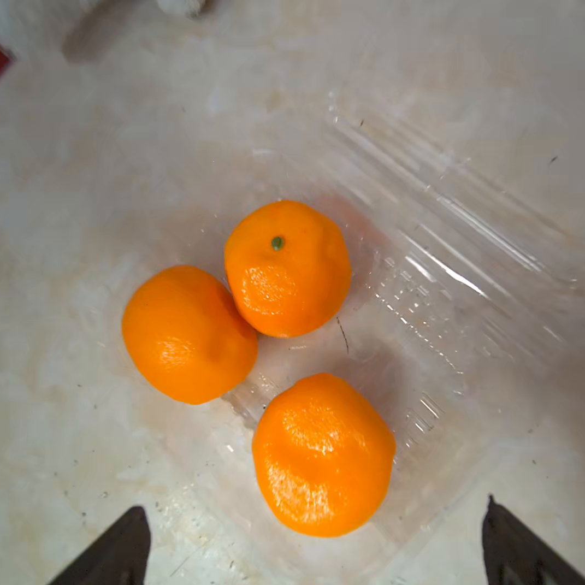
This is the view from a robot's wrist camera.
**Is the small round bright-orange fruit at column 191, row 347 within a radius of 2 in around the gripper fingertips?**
nope

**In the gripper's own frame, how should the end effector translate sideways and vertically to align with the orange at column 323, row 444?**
0.2 in to the right, 1.7 in down

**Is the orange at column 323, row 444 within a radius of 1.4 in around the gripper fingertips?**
nope

